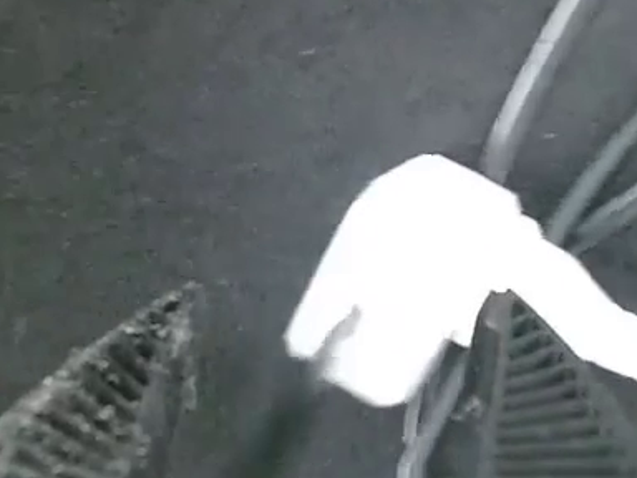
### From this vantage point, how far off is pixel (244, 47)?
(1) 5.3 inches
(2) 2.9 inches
(1)

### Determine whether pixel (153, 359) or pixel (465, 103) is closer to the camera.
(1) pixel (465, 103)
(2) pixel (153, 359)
(2)

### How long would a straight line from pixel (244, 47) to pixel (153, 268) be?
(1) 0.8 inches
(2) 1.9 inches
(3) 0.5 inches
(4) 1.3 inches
(2)

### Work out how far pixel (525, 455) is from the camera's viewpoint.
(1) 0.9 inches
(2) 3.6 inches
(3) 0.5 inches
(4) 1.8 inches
(2)

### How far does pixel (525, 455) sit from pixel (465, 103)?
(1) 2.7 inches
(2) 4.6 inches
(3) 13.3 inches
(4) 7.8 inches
(1)

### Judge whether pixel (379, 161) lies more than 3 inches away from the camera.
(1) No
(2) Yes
(2)

